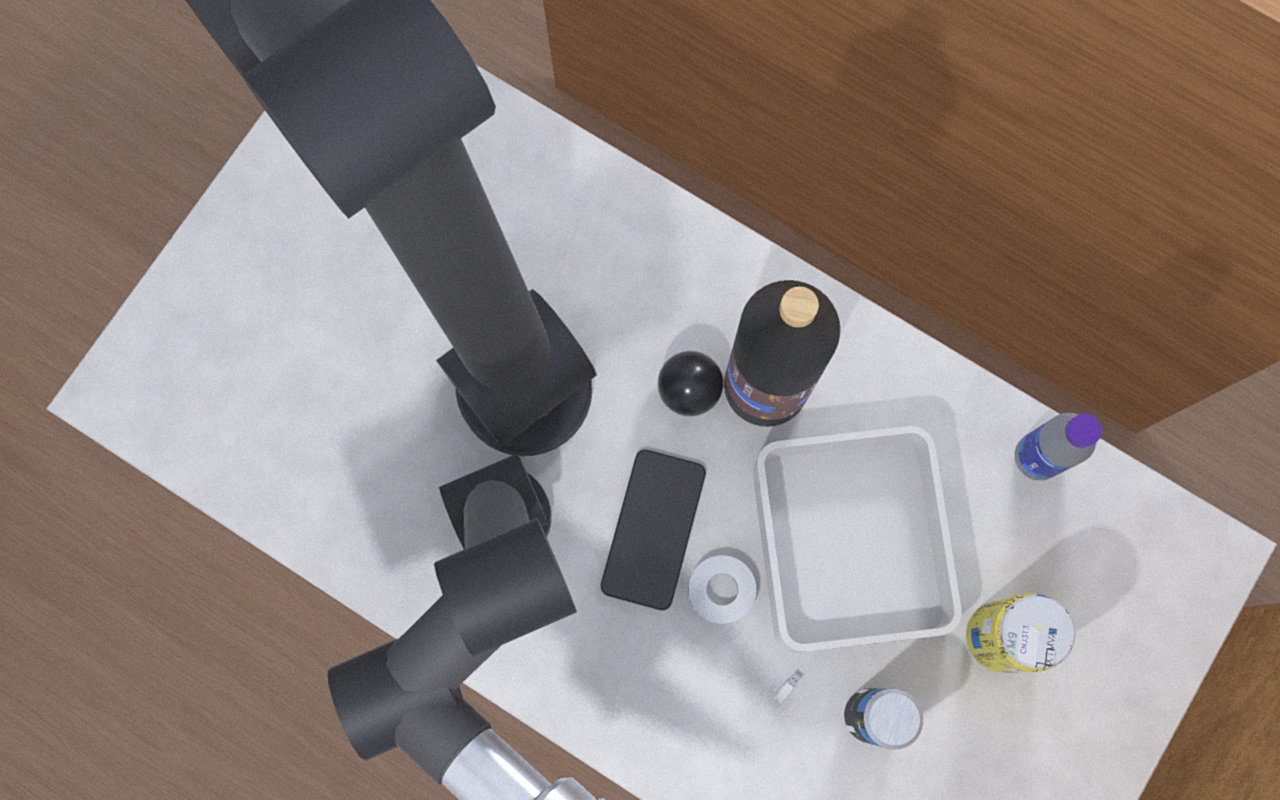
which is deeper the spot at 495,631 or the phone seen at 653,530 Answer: The phone seen at 653,530.
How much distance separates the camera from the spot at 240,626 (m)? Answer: Approx. 2.26 m.
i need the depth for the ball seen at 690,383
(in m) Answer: Approx. 1.36 m.
